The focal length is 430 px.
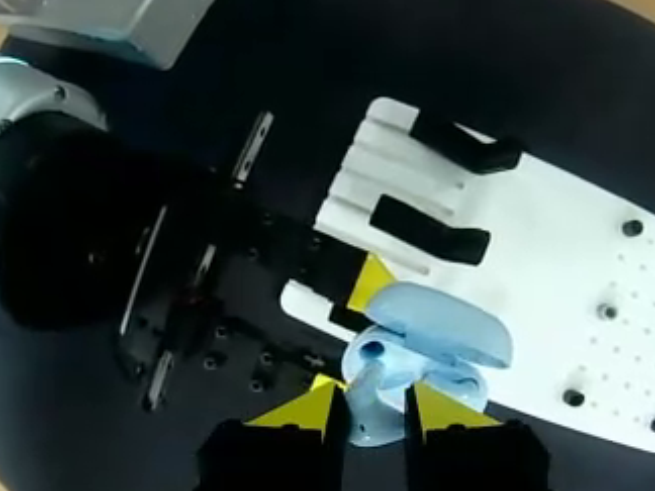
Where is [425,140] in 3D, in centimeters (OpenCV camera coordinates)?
(5.9, -6.4, 25.1)

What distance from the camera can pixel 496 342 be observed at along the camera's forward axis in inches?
4.60

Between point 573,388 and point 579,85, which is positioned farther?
point 579,85

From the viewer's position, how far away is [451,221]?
26.1 centimetres

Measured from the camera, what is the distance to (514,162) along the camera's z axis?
22.5cm

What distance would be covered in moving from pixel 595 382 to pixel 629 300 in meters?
0.061

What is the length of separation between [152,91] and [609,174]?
1.186 ft

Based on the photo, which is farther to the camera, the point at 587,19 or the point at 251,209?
the point at 587,19

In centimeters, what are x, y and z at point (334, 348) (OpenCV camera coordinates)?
(0.4, 6.6, 27.0)

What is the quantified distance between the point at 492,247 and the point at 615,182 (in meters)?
0.108

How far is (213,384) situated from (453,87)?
268 millimetres

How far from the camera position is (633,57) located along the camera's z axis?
0.257 m

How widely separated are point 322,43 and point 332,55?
0.015 meters

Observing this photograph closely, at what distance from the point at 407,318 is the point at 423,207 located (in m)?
0.152

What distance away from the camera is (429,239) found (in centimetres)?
24.0

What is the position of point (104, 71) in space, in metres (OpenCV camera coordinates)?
(-0.214, -0.157, 0.337)

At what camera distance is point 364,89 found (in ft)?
0.951

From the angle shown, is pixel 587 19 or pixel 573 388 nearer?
pixel 573 388

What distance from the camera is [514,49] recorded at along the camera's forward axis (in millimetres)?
276

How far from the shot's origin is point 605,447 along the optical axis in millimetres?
226

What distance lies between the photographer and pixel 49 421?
303mm

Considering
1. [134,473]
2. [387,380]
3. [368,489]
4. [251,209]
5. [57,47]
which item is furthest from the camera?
[57,47]

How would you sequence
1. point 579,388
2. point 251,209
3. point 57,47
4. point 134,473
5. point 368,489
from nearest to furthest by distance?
point 251,209
point 579,388
point 368,489
point 134,473
point 57,47
